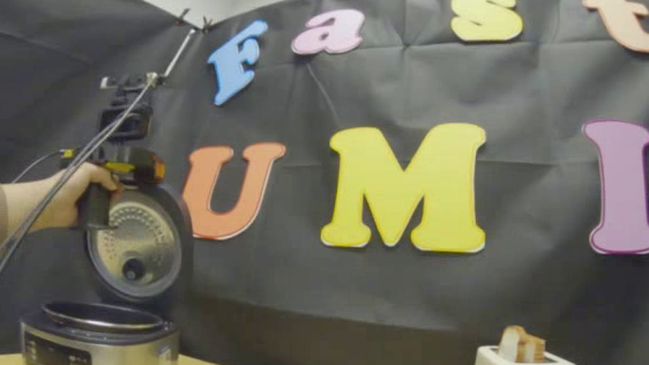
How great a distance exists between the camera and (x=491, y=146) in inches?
29.53

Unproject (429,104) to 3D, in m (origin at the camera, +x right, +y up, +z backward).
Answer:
(0.240, 0.220, -0.867)

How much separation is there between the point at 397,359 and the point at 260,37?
1255 mm

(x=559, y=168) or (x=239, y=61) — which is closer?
(x=559, y=168)

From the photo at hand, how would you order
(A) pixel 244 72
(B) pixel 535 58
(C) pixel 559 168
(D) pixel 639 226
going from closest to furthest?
(D) pixel 639 226 < (C) pixel 559 168 < (B) pixel 535 58 < (A) pixel 244 72

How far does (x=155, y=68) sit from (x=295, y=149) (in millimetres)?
807

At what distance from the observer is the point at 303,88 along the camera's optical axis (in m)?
1.07

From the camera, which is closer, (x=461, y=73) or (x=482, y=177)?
(x=482, y=177)

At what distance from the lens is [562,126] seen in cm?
69.4

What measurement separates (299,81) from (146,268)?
73.9 cm

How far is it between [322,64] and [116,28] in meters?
0.88

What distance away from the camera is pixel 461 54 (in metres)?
0.90

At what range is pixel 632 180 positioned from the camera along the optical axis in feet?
1.87

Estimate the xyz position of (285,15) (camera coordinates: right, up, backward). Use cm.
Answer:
(-14.7, 73.2, -131.2)

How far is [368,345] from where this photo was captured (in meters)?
0.69

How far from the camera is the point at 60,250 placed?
85.5 centimetres

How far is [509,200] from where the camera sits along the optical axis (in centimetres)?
68.5

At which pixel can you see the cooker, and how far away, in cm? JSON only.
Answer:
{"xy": [101, 360], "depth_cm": 36.9}
